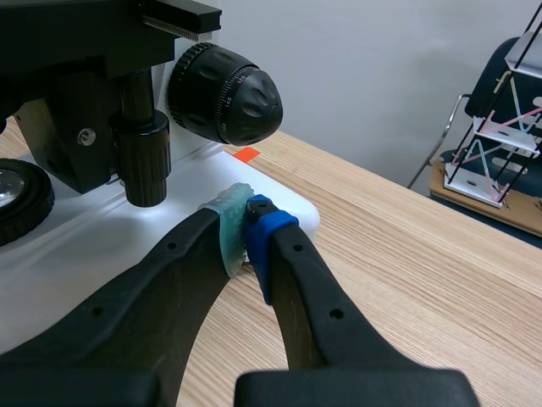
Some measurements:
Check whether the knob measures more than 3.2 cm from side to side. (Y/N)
Y
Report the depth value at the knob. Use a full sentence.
The depth of the knob is 18.7 cm.
